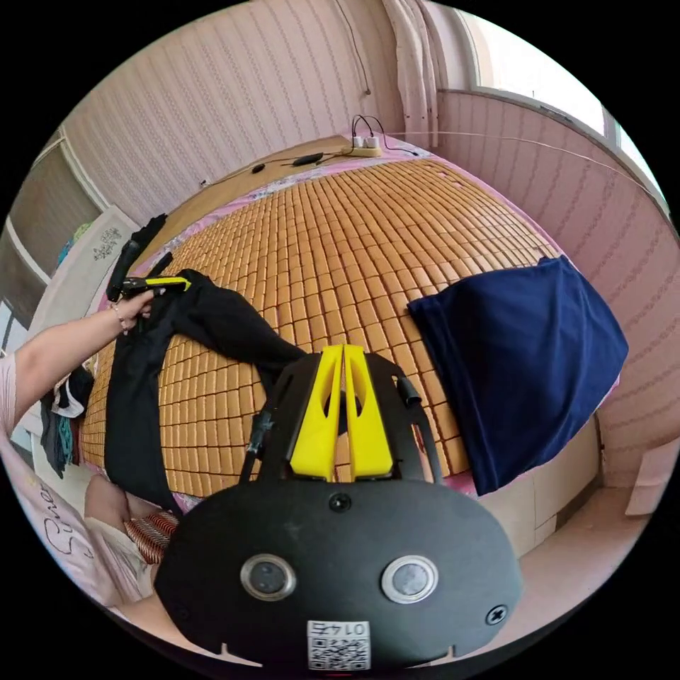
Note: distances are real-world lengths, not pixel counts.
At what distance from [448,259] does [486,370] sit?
0.190 meters

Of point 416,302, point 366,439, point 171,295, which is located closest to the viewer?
point 366,439

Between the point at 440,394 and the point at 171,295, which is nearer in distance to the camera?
the point at 440,394

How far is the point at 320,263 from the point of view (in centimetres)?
31.3

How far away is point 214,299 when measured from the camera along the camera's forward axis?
0.321 metres

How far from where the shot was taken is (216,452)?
0.210m

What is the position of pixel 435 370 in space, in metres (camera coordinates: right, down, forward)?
(0.100, 0.027, 0.198)

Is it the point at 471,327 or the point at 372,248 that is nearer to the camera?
the point at 471,327

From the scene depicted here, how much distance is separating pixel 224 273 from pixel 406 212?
0.404m

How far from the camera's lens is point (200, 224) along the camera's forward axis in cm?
61.9

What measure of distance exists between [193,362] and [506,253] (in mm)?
562

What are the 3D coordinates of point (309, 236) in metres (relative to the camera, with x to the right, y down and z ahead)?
(-0.067, -0.221, 0.363)

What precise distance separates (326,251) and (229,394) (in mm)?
278

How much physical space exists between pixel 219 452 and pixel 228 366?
0.402ft

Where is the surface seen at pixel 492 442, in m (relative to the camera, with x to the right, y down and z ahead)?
(0.137, 0.087, 0.136)

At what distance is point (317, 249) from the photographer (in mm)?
333

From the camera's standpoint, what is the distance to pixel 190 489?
19.2 cm

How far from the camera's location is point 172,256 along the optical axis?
22.11 inches

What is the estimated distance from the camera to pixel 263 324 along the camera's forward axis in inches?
10.69

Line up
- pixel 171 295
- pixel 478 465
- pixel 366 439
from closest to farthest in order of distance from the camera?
1. pixel 366 439
2. pixel 478 465
3. pixel 171 295

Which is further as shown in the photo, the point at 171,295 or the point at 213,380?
the point at 171,295

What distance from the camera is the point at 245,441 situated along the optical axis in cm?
21.3

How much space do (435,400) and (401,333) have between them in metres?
0.085
